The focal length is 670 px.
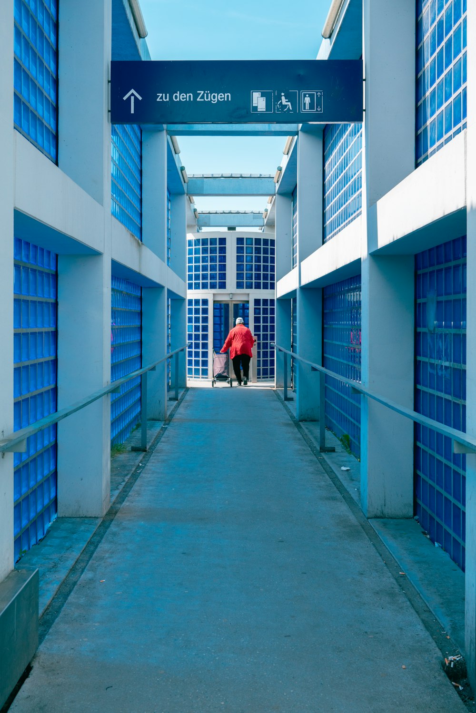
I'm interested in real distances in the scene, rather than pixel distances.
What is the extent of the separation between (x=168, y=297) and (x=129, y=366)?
4.60 m

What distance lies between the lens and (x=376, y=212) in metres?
5.31

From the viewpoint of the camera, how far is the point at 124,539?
16.5 feet

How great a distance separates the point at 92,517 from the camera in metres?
5.53

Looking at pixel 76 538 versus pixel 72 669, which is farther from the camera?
pixel 76 538

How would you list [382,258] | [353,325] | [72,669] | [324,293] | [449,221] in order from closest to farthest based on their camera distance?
[72,669], [449,221], [382,258], [353,325], [324,293]

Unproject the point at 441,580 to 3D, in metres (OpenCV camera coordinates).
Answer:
(1.28, 1.41, 4.21)

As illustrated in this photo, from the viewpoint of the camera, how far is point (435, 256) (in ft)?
16.6

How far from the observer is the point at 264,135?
1155 cm

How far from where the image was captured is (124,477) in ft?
22.7

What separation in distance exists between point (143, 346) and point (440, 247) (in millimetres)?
6534

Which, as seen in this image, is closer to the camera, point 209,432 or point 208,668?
point 208,668

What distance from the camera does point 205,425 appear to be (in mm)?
10219

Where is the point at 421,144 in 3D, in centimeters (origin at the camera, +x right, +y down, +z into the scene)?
(150, -173, 546)

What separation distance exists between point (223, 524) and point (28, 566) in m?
1.60

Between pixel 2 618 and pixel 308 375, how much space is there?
8.36m

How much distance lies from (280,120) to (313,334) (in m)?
5.27

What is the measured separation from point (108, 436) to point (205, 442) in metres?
3.13

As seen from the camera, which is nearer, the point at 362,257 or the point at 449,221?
the point at 449,221

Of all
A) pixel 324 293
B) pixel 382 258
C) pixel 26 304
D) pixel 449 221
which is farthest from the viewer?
pixel 324 293

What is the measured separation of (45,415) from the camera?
5.28 meters

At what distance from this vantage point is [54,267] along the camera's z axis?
18.0ft

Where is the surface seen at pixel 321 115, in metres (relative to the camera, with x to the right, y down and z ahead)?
(0.71, -2.05, 5.71)
